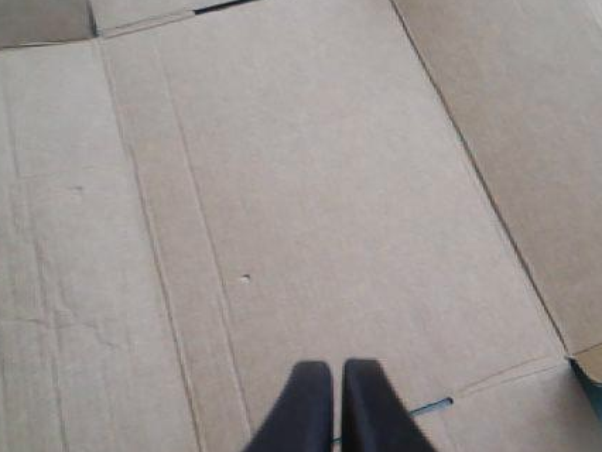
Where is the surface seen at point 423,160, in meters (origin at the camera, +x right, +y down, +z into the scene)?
(0.067, -0.036, 0.379)

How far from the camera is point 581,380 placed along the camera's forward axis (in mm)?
323

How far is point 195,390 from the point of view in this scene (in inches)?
13.06

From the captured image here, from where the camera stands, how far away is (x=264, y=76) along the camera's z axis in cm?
40.9

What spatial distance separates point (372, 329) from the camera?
1.113ft

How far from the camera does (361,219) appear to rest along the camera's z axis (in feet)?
1.20

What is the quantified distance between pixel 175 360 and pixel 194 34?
0.20 metres

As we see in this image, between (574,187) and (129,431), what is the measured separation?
0.832 ft

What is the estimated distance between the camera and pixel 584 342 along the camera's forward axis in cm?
33.0

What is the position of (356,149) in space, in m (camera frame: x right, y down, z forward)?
(0.031, -0.043, 0.385)

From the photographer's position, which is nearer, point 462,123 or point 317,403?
point 317,403

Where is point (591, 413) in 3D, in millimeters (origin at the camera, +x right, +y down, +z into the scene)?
(133, 86, 316)

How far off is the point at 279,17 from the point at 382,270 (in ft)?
0.58

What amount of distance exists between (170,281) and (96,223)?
53mm

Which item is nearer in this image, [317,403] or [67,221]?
[317,403]

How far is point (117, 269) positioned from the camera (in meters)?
0.36

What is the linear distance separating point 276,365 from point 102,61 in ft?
0.69

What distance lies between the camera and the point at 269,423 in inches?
3.67

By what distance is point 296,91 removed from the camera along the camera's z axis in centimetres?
40.3

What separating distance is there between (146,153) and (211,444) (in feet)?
0.53
